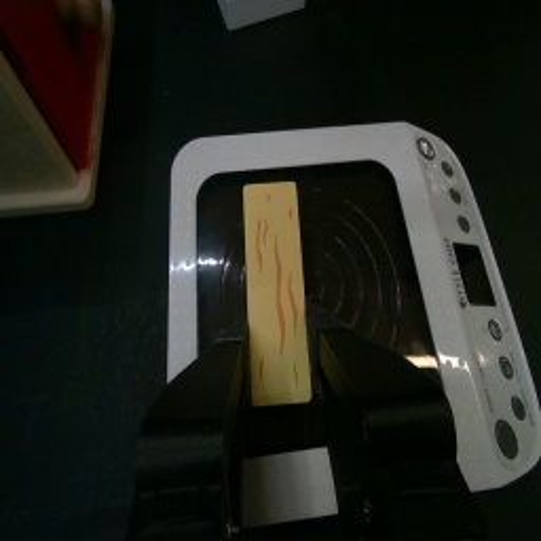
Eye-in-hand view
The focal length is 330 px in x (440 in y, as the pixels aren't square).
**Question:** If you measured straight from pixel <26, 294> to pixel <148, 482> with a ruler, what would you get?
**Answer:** 17.7 centimetres

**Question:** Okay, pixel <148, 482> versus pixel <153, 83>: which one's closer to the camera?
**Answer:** pixel <148, 482>

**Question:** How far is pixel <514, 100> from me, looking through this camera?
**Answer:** 24.7 centimetres

